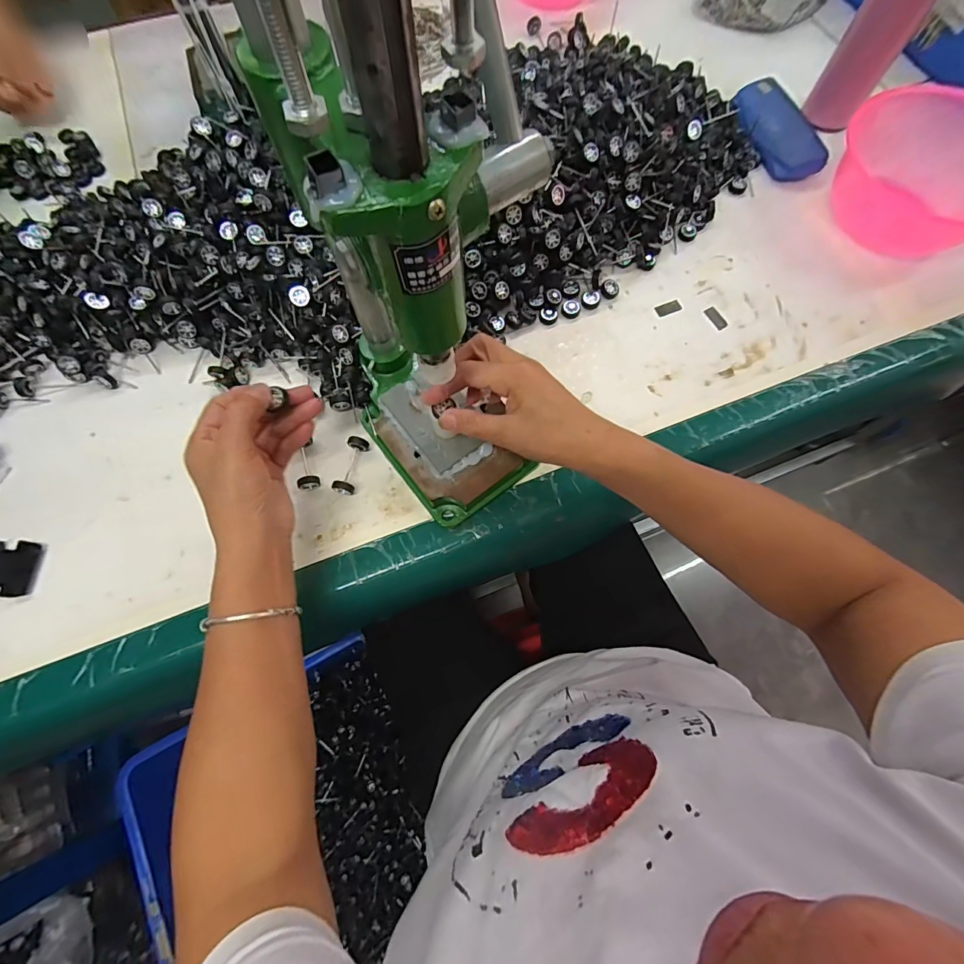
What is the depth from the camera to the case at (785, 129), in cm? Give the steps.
Opposite edges: (749, 83), (807, 177)
Physical size parallel to the image plane ≈ 13.8 cm
Size in the image = √((807 − 749)² + (177 − 83)²) = 110 px
Focal length ≈ 450 px
Depth = focal length × physical size ÷ size in the image = 450 × 13.8 ÷ 110 = 56.5 cm
